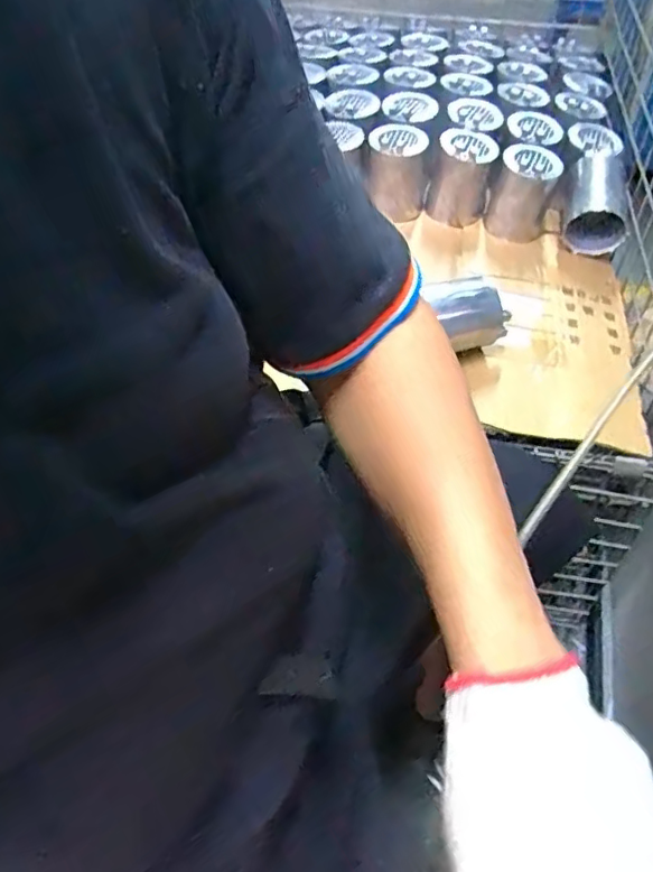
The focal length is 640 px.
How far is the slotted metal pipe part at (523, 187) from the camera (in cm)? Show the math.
Edges: (538, 145), (508, 240)
Physical size ≈ 15.3 cm
Size in the image = √((538 - 508)² + (240 - 145)²) = 100 px
Depth = focal length · physical size / size in the image = 640 · 15.3 / 100 = 97.9 cm
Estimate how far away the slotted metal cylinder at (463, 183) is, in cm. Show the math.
Edges: (473, 131), (450, 226)
Physical size ≈ 15.1 cm
Size in the image = √((473 - 450)² + (226 - 131)²) = 98 px
Depth = focal length · physical size / size in the image = 640 · 15.1 / 98 = 98.6 cm
